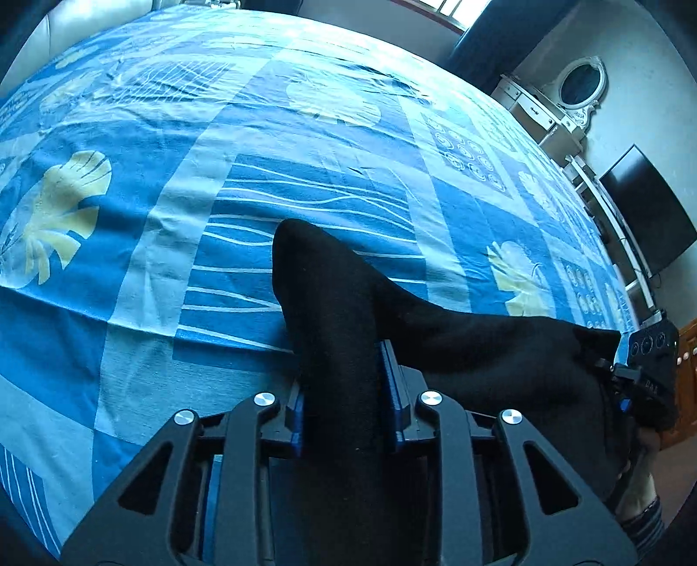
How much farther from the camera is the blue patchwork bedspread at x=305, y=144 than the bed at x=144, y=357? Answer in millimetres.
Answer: 118 millimetres
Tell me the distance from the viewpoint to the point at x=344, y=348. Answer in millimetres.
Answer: 99 millimetres
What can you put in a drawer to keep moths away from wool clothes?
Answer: Cedar blocks or lavender sachets
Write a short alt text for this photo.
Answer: Grippers hold up a piece of black fabric over a bed with a blue patterned cover.
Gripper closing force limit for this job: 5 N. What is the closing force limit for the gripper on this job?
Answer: The gripper's closing force limit is 5 N.
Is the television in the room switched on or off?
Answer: The television looks switched off, as its screen is dark.
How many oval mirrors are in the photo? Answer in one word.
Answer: One
